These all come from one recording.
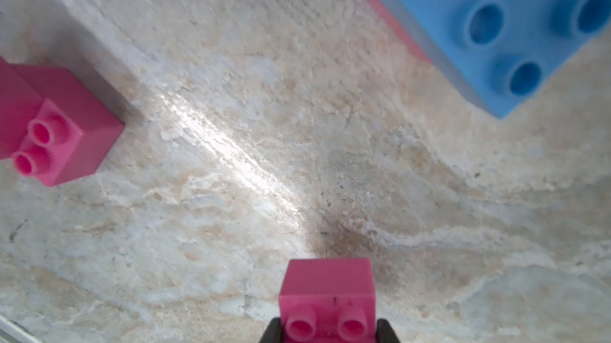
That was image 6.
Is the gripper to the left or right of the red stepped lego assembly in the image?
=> right
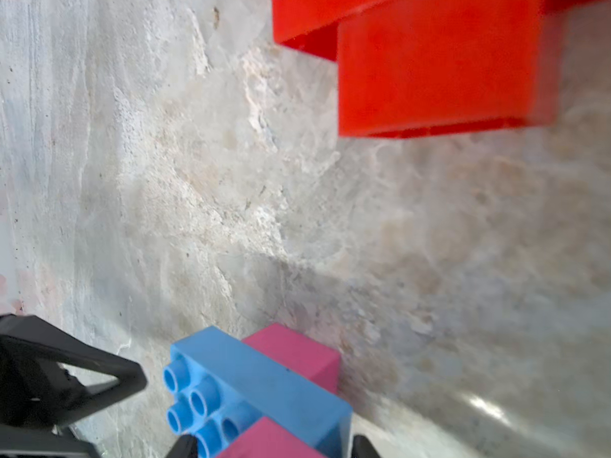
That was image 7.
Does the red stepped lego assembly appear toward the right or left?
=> right
